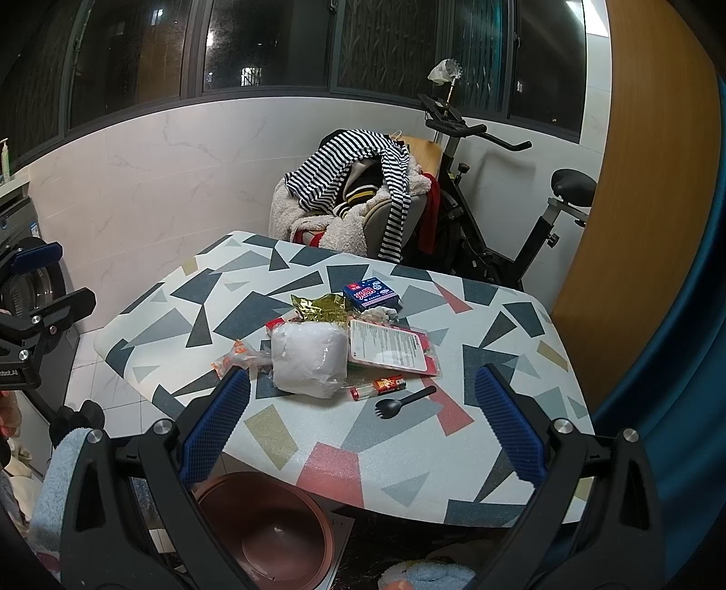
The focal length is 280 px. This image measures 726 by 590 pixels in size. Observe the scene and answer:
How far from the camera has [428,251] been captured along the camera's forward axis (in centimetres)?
117.6

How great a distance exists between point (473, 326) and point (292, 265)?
1.512 feet

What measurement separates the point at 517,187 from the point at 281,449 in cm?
140.9

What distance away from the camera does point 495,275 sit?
1085 mm

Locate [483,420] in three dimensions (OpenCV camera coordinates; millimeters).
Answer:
(177, 191, 355)

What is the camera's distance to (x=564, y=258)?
1.019m

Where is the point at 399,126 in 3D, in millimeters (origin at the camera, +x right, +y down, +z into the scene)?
(204, -930, 1374)

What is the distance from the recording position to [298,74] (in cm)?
111.1

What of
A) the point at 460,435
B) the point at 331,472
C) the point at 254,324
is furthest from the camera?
the point at 254,324

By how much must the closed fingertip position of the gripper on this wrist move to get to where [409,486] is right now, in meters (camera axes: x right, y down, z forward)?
(0.053, 0.199, 0.145)

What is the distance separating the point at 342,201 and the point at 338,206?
1.11 inches

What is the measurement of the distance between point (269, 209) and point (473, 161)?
44.08 inches

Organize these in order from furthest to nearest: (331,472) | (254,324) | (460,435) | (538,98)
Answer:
(538,98), (254,324), (460,435), (331,472)

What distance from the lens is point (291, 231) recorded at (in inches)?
42.46

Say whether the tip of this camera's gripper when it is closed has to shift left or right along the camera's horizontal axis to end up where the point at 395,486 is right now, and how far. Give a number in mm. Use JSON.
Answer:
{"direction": "right", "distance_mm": 37}

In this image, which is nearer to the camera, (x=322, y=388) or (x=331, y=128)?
(x=322, y=388)

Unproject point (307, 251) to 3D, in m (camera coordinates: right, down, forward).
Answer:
(-0.158, -0.111, 0.769)

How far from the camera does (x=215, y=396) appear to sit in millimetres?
85

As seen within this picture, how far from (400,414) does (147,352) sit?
1.506 feet

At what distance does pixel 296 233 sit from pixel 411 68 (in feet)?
4.678

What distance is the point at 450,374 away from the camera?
1.423ft

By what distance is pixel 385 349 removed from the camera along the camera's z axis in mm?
437

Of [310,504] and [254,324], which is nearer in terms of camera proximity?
[310,504]

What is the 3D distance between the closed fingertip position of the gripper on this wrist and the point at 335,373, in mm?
248

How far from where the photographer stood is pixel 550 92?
2.874 feet

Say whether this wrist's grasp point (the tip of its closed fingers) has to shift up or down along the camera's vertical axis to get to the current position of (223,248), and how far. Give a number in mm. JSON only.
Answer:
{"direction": "up", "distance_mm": 161}
